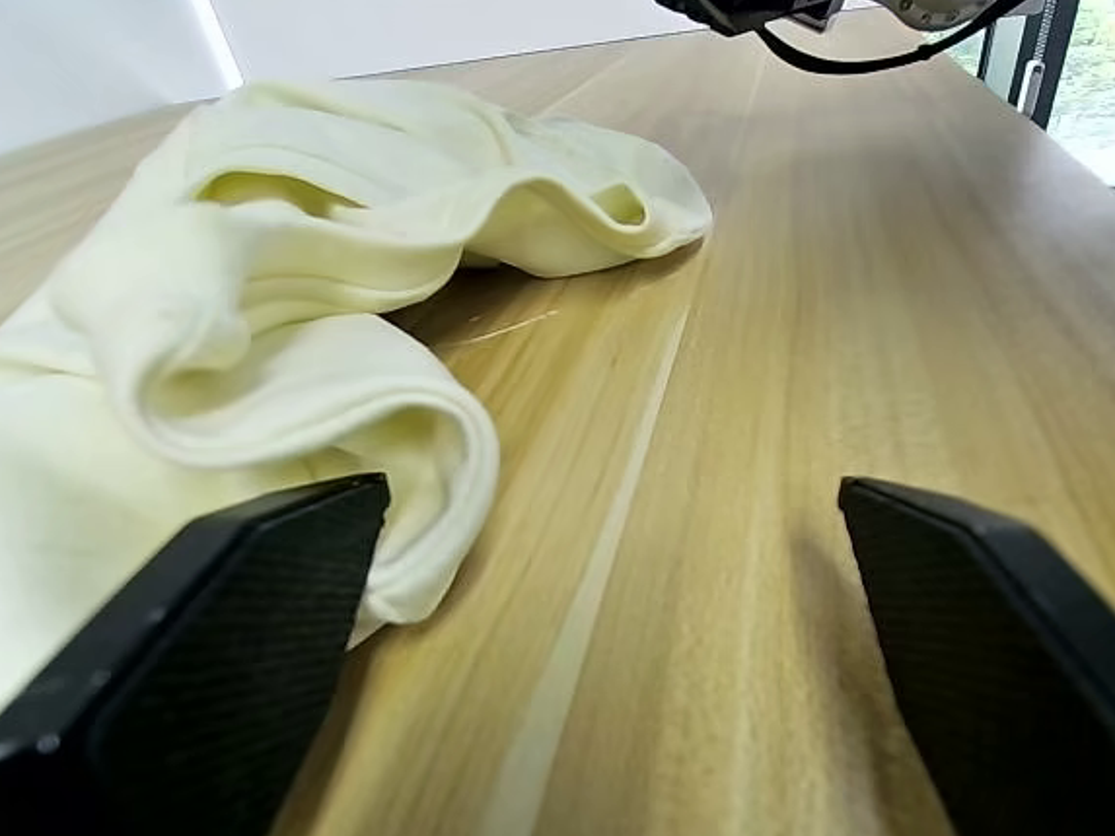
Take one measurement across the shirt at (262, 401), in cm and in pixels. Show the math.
Actual span: about 9.5 cm
Edge pixels: (64, 259), (469, 549)
Apparent span = sqrt((469 - 64)^2 + (549 - 259)^2) = 498 px
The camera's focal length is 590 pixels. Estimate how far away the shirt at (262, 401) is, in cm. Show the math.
Distance from the camera = focal length * actual span / apparent span = 590 * 9.5 / 498 = 11.3 cm
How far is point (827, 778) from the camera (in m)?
0.079
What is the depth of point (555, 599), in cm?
10.7
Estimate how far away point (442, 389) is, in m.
0.100
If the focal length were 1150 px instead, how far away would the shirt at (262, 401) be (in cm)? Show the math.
Distance from the camera = focal length * actual span / apparent span = 1150 * 9.5 / 498 = 21.9 cm
